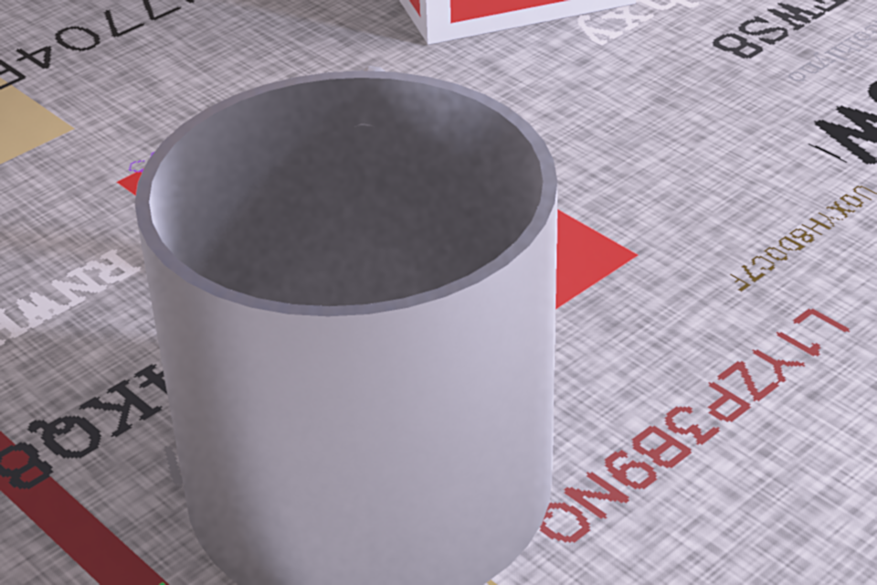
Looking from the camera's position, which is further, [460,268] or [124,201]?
[124,201]

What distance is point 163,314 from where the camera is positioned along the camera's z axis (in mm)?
345

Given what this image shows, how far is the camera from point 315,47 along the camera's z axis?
0.561 meters

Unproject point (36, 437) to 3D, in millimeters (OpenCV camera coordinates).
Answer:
(-99, 36, 419)

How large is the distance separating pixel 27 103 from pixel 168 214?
192 mm

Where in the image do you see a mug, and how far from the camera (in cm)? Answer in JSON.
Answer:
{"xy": [360, 391], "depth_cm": 33.0}

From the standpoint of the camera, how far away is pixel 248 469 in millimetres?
351

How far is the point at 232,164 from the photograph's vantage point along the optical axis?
384mm

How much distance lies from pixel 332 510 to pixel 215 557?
0.045m

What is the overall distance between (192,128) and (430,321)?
8.0 cm

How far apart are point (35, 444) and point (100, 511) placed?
0.100 ft

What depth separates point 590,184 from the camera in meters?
0.496

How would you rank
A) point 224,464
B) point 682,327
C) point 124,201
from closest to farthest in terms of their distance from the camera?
1. point 224,464
2. point 682,327
3. point 124,201

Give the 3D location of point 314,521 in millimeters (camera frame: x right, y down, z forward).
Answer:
(-26, 48, 353)

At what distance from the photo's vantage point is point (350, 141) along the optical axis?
0.394m

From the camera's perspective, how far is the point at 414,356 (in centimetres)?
32.7

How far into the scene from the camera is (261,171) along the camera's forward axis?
15.39 inches
